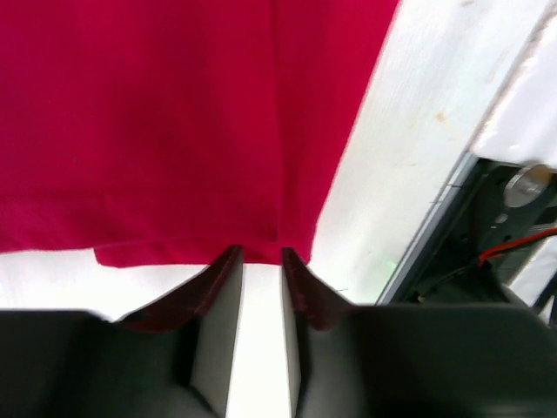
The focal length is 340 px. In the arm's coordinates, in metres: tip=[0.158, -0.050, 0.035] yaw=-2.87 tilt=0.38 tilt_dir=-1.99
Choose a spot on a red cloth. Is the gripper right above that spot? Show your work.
Red cloth: at (175, 131)
Where the gripper would land: (255, 232)
Error right in the picture ≈ -0.029 m
Error up in the picture ≈ 0.052 m
Picture right, in the arm's axes = (cos(yaw), sin(yaw)) = (cos(-2.87), sin(-2.87)) = (-0.963, -0.268)
Picture up, in the arm's axes = (-sin(yaw), cos(yaw)) = (0.268, -0.963)
Move = error right × picture right + error up × picture up = -0.029 × (-0.963, -0.268) + 0.052 × (0.268, -0.963) = (0.042, -0.042) m
Goal = tip + move = (0.158, -0.050) + (0.042, -0.042) = (0.200, -0.092) m
Length of the move = √(0.042² + (-0.042)²) = 0.059 m
Lined up (within 0.02 m)? 0.059 ≥ 0.02, so no
